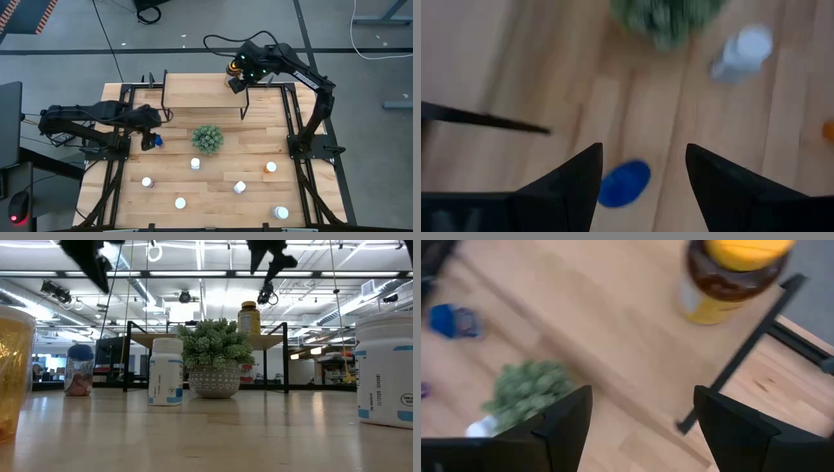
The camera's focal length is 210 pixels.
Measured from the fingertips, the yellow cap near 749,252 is 10 cm away.
